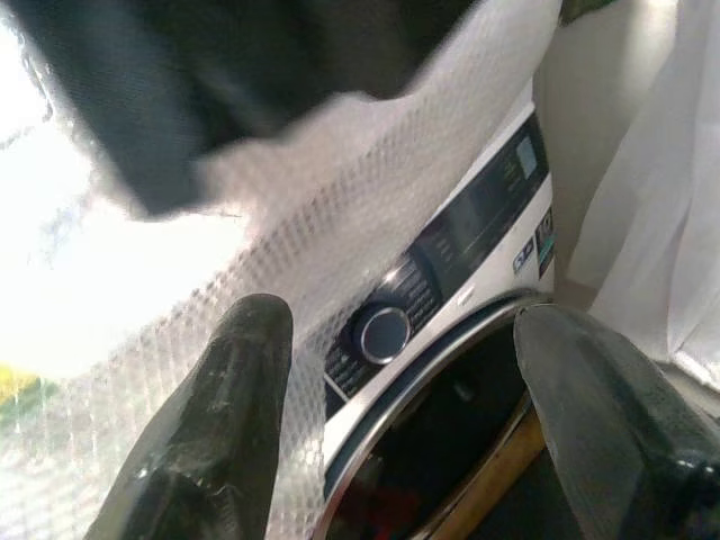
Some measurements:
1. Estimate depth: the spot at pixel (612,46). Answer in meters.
0.494
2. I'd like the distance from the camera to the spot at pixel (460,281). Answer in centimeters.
44.9
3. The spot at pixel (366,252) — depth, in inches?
12.4
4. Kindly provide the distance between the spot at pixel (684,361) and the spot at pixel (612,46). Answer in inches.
13.8
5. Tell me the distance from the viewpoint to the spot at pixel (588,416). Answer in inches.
2.8
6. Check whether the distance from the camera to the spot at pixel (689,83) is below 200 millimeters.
No.
